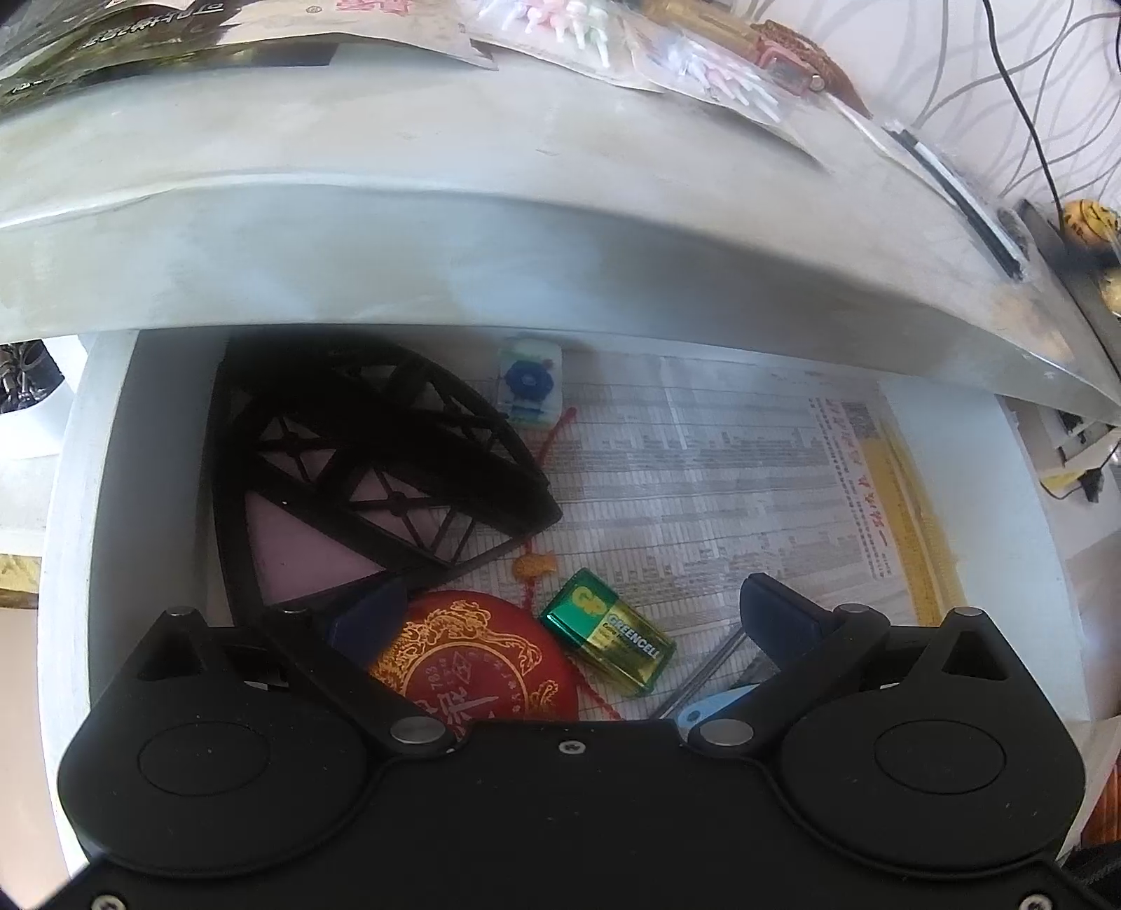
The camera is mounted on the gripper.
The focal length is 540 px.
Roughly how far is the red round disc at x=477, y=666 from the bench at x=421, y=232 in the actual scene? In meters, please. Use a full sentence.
The distance separating the red round disc at x=477, y=666 and the bench at x=421, y=232 is roughly 0.115m.
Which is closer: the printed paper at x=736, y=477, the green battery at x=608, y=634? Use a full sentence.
Between the printed paper at x=736, y=477 and the green battery at x=608, y=634, the one more in the foreground is the green battery.
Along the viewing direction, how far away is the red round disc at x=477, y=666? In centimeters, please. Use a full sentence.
The red round disc at x=477, y=666 sits 14.1cm from the camera.
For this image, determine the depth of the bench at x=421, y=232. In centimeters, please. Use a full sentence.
The distance from the camera to the bench at x=421, y=232 is 7.1cm.
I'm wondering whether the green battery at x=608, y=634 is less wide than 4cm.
Yes
